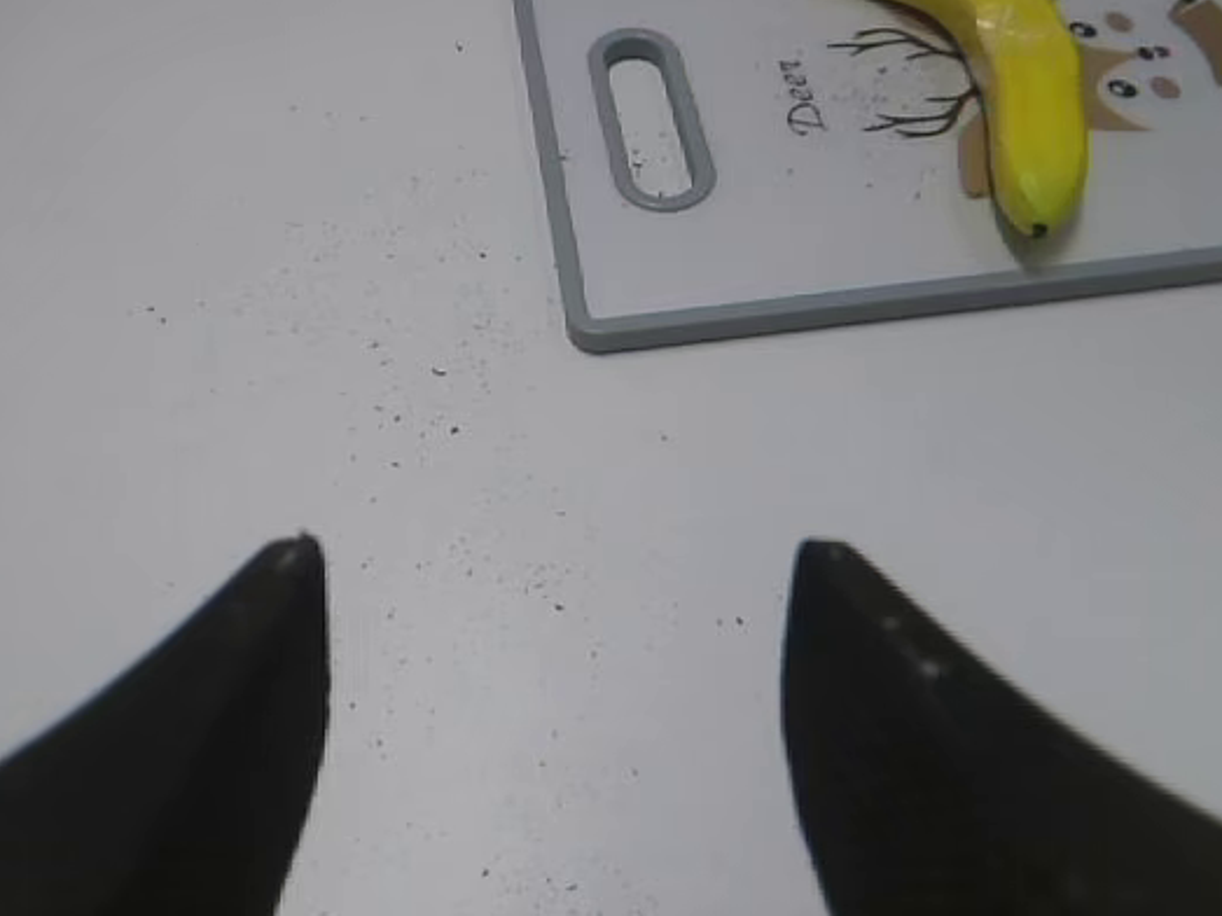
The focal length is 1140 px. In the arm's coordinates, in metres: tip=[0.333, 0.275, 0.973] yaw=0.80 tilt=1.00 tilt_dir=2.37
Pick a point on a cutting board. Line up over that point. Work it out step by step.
Cutting board: at (587, 328)
Spot straight below the gripper: below the image
Gap right in the image ≈ 0.016 m
Gap up in the image ≈ 0.198 m
Image right, in the arm's axes = (cos(yaw), sin(yaw)) = (cos(0.80), sin(0.80)) = (0.697, 0.717)
Image up, in the arm's axes = (-sin(yaw), cos(yaw)) = (-0.717, 0.697)
Move = gap right · image right + gap up · image up = 0.016 · (0.697, 0.717) + 0.198 · (-0.717, 0.697) = (-0.131, 0.149) m
New position = tip + move = (0.333, 0.275) + (-0.131, 0.149) = (0.202, 0.424) m
Length of the move = √((-0.131)² + 0.149²) = 0.198 m
Lined up already (within 0.02 m)? 0.198 ≥ 0.02, so no
